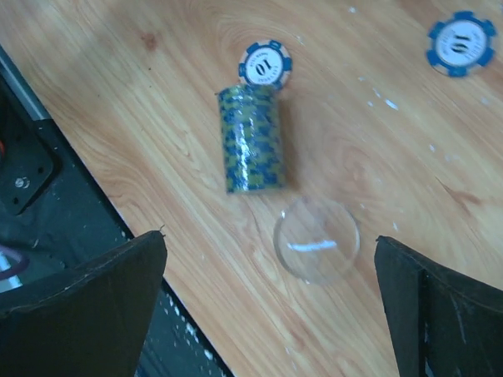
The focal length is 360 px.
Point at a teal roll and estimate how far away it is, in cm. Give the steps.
Position in the image: (253, 154)
Edges: (247, 85), (256, 191)
Size in pixels = √((256 - 247)² + (191 - 85)²) = 106 px
Physical size ≈ 6.6 cm
Depth = focal length × physical size / size in pixels = 360 × 6.6 / 106 = 22.4 cm
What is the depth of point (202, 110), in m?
0.273
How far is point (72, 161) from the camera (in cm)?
31.2
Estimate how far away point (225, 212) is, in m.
0.267
